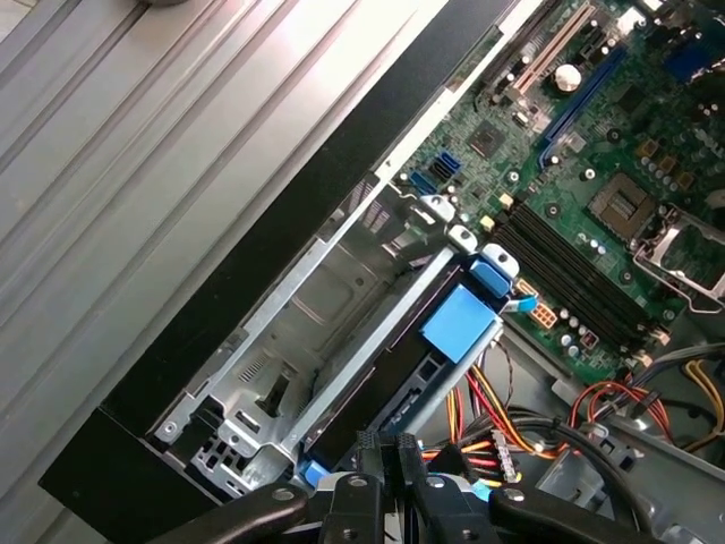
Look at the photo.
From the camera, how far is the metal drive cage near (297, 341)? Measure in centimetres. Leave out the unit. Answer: 33.0
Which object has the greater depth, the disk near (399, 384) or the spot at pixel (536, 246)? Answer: spot at pixel (536, 246)
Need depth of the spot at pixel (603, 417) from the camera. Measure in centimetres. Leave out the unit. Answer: 31.1
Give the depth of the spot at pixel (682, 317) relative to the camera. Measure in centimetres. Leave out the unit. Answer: 34.4
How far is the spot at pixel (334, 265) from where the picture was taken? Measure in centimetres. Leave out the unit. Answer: 33.3
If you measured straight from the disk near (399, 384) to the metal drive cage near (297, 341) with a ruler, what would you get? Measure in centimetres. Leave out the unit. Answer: 15.8
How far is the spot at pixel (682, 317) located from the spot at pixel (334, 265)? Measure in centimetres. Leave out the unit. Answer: 27.2
